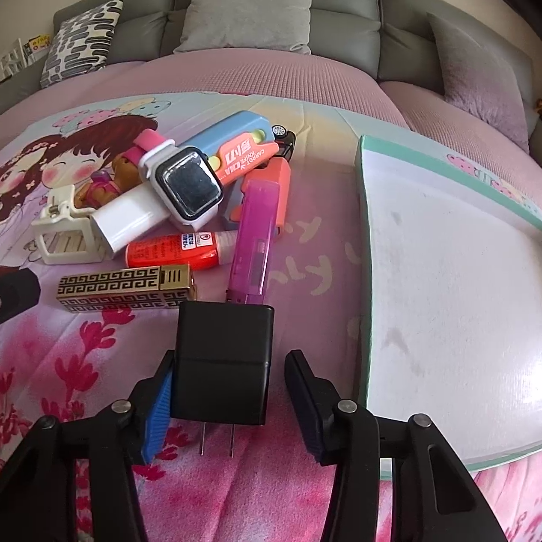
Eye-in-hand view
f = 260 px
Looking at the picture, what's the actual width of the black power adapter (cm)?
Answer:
about 3.9 centimeters
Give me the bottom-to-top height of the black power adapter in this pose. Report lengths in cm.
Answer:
about 2.8 centimeters
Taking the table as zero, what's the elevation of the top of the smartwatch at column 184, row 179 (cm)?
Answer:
about 5.8 centimeters
